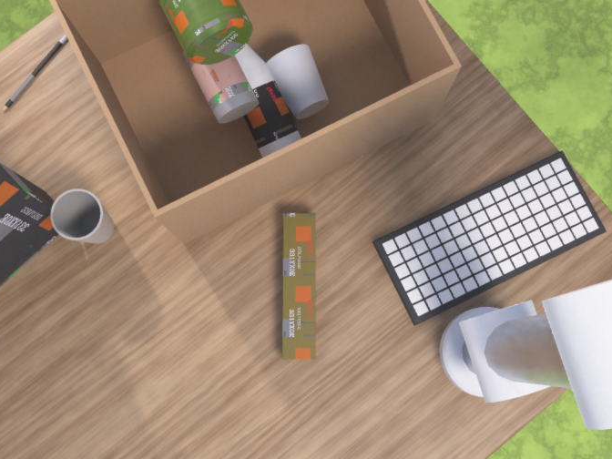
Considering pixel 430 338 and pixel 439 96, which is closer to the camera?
pixel 439 96

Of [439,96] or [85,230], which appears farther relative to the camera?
[85,230]

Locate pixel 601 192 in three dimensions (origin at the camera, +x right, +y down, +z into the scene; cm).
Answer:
(71.0, -8.9, 196.5)

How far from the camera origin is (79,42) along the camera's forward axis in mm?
1021

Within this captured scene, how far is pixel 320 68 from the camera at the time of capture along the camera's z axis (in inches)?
46.94

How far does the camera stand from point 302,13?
1.206 metres

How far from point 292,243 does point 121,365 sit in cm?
29.0

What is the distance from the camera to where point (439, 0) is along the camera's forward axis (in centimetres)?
204.3

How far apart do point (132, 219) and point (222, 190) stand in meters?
0.240

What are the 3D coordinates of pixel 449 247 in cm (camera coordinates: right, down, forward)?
(19.9, 2.5, 113.6)

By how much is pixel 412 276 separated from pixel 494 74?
1.037 metres

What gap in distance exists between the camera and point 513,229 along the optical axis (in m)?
1.140

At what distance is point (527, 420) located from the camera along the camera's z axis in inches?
43.91

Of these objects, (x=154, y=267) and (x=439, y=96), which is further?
(x=154, y=267)

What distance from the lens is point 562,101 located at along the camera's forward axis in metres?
2.001

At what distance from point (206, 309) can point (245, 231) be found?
121 millimetres

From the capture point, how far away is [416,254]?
3.733 feet
